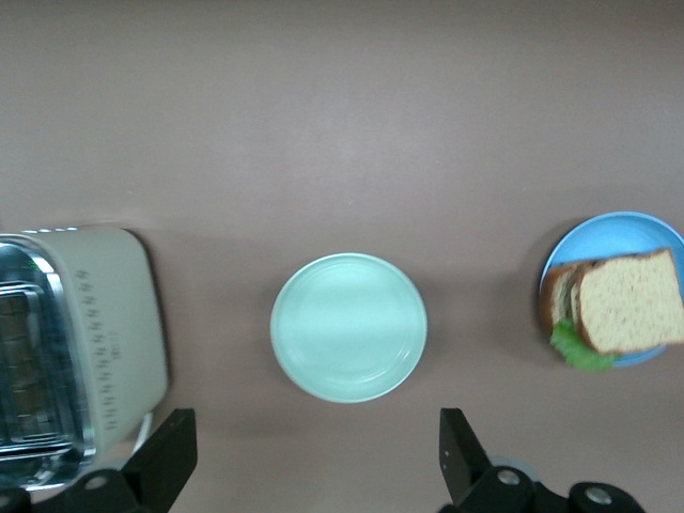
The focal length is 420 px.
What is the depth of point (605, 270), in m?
0.480
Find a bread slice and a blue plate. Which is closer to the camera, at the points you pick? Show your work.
Bread slice: pixel (627, 309), depth ≈ 47.6 cm
Blue plate: pixel (347, 317), depth ≈ 54.8 cm
Comparison: 47.6 < 54.8
Closer to the camera: bread slice
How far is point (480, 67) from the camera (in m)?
0.506
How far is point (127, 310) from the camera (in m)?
0.473
